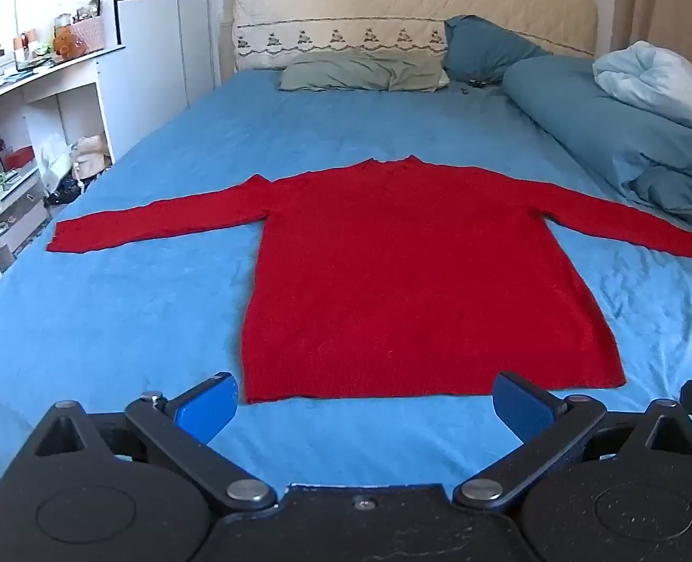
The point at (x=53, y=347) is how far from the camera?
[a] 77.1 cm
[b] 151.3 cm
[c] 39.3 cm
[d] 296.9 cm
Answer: c
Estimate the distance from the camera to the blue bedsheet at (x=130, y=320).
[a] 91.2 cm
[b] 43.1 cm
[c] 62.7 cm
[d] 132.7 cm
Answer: b
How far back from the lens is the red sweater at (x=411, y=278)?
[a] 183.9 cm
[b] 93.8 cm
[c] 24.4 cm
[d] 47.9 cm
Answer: d
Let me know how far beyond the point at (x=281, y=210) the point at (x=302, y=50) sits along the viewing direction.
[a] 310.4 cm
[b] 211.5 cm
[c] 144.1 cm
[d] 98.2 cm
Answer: d
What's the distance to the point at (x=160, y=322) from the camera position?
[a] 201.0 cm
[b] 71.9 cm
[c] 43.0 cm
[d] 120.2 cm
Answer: c
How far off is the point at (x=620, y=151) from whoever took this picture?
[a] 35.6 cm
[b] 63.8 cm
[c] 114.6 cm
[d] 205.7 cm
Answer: b
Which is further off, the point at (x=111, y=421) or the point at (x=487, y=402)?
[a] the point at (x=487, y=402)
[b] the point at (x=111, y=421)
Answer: a
